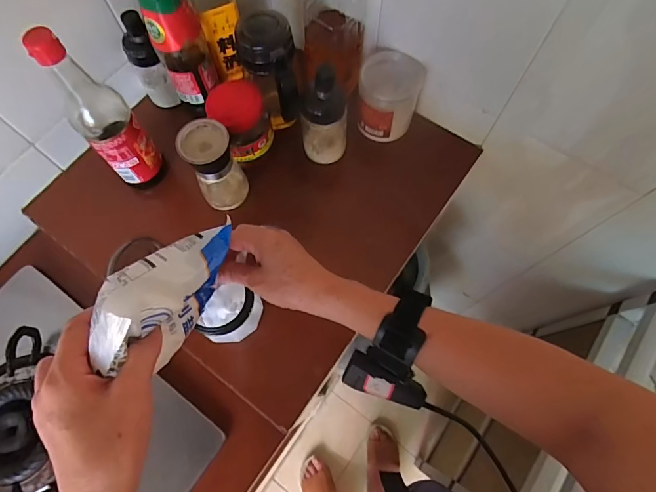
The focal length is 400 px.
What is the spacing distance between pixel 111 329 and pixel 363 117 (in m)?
0.465

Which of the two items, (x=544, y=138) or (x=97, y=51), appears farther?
(x=544, y=138)

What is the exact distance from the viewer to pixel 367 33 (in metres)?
0.571

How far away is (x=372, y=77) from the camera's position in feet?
1.986

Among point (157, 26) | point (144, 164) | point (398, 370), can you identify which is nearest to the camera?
point (398, 370)

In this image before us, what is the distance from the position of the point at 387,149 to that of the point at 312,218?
0.582 ft

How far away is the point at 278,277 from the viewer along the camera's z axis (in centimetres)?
35.3

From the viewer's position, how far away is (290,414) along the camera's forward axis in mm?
481

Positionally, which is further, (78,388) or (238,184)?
(238,184)

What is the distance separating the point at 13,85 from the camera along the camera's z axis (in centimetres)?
51.7

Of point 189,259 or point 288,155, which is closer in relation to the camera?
point 189,259

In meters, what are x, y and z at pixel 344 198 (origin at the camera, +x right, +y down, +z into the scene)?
(0.028, -0.085, 0.713)

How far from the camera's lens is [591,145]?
678mm

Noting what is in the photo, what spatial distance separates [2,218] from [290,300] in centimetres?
49.2

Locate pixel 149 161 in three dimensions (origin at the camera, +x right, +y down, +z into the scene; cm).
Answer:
(-24.8, -11.8, 54.6)

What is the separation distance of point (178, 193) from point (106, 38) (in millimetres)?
235

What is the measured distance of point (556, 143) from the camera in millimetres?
756

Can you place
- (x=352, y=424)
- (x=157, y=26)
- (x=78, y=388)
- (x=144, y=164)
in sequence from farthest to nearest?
(x=352, y=424)
(x=144, y=164)
(x=157, y=26)
(x=78, y=388)

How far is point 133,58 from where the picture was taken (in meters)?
0.566

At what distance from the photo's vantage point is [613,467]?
9.42 inches

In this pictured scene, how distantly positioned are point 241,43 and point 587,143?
58.2cm

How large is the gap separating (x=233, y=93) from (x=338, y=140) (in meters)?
0.163

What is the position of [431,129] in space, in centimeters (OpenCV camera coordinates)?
(16.3, -18.5, 64.1)
